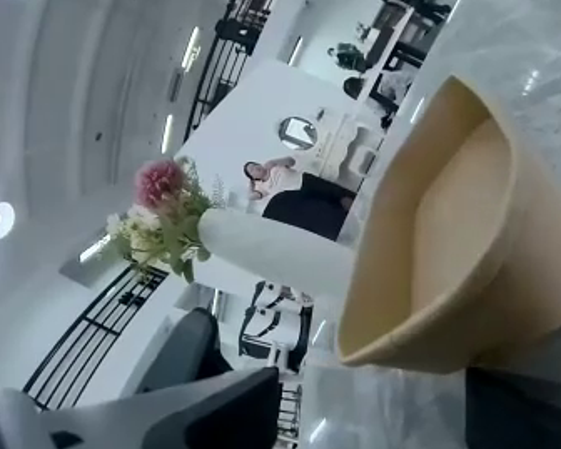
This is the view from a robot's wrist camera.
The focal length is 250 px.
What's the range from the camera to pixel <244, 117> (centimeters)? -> Approximately 349 cm.
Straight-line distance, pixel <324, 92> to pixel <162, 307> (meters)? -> Approximately 3.95 m.
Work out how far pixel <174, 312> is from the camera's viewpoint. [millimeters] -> Approximately 4019 mm.
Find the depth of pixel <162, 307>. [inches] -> Approximately 159 in.
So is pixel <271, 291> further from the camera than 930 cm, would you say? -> No.
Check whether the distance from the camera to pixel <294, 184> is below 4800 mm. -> Yes.
